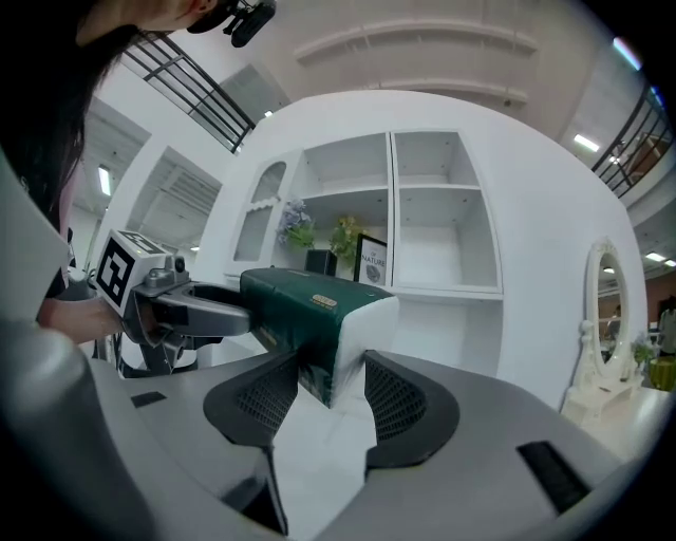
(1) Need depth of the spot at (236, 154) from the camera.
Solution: It's about 169.1cm away.
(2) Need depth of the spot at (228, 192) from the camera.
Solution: It's about 137.3cm away.
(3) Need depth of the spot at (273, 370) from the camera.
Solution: It's about 7.7cm away.
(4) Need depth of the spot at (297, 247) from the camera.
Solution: It's about 66.5cm away.
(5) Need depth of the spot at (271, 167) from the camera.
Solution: It's about 70.5cm away.
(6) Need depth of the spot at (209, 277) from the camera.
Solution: It's about 110.9cm away.
